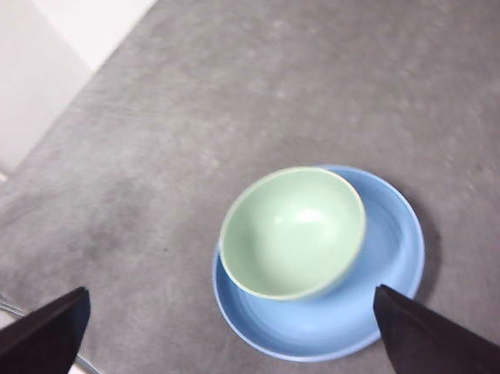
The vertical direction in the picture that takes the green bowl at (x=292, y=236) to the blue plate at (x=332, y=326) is down.
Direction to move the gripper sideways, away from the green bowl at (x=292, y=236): left.
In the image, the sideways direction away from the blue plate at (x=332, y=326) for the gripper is left.
